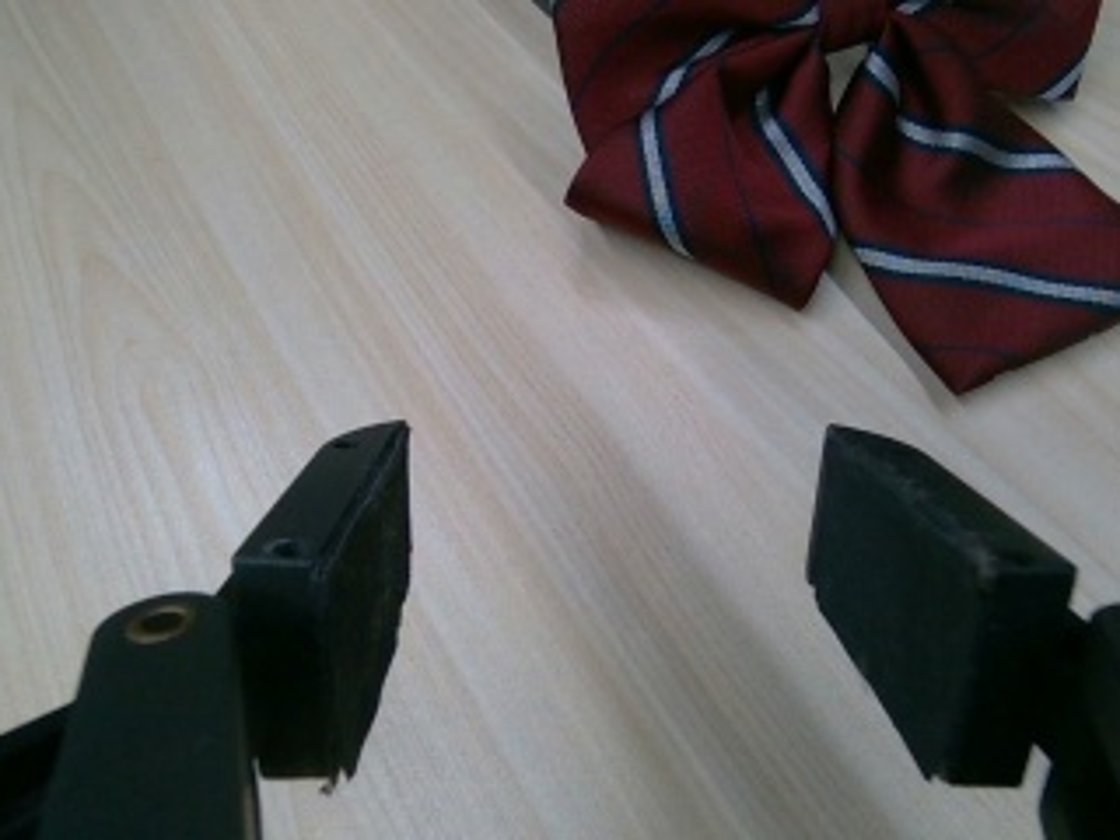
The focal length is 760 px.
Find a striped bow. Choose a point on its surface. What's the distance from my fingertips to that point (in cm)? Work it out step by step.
Where the fingertips would meet: at (598, 464), depth ≈ 11.2 cm
Striped bow: at (1009, 260), depth ≈ 17.2 cm
Forward = object depth - fingertip depth = 17.2 - 11.2 = 6.0 cm
Right of the fingertips ≈ 9.8 cm
Down from the fingertips ≈ -4.3 cm
Distance = √(forward² + right² + down²) = √(6.0² + 9.8² + (-4.3)²) = 12.3 cm
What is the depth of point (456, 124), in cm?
22.7
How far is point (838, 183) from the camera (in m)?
0.179
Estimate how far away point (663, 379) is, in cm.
18.5
